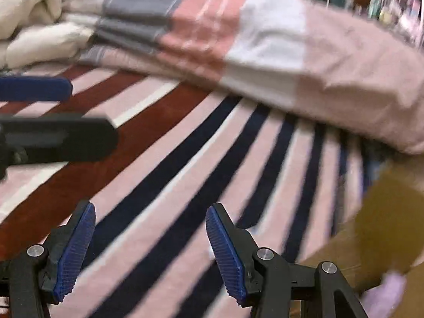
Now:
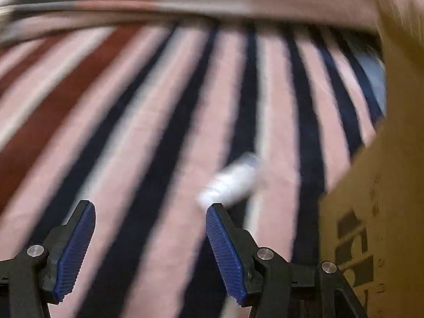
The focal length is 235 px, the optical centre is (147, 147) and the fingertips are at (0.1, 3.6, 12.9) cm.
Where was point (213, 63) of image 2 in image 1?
[252, 145]
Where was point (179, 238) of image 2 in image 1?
[188, 268]
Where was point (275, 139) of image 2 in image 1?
[275, 218]
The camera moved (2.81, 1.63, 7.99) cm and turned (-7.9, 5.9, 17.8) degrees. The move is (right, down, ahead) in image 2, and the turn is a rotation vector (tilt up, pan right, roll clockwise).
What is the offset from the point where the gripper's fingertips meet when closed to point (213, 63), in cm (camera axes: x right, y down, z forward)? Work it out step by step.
Same point in image 1: (252, 145)
Lens distortion: too large to triangulate
Depth: about 29.3 cm
Right of the camera: about 8.9 cm
Down from the camera: about -11.3 cm
From the fingertips = (right, down, depth) - fingertips = (8.9, -11.3, 29.3) - (0.1, 3.6, 12.9) = (8.8, -14.9, 16.4) cm
Between the fingers? no
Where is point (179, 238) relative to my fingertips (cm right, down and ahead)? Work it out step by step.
Same point in image 1: (188, 268)
Lens distortion: too large to triangulate
Depth: about 16.4 cm
Right of the camera: about 2.4 cm
Down from the camera: about 6.8 cm
From the fingertips = (right, down, depth) - fingertips = (2.4, 6.8, 16.4) - (0.1, 3.6, 12.9) = (2.3, 3.2, 3.5) cm
Between the fingers? no
